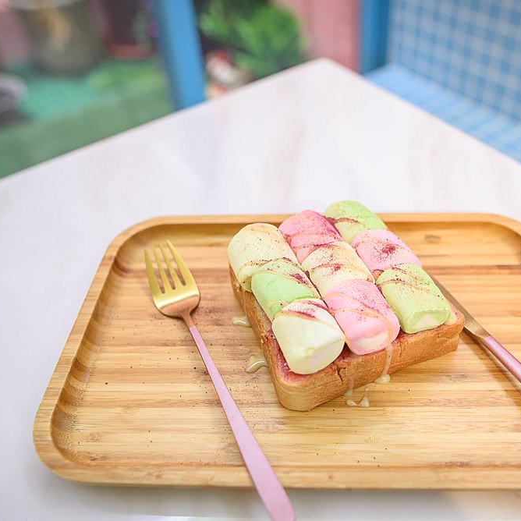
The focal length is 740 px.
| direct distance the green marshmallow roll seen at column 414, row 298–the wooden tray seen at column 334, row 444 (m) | 0.095 |
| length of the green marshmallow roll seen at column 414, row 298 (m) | 0.046 |
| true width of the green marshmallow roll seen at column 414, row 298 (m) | 0.030 |
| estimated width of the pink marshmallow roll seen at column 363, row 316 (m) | 0.030 |
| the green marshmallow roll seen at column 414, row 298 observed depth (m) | 0.427 |
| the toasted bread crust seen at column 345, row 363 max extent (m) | 0.109 |
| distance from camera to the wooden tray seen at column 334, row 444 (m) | 0.407 |
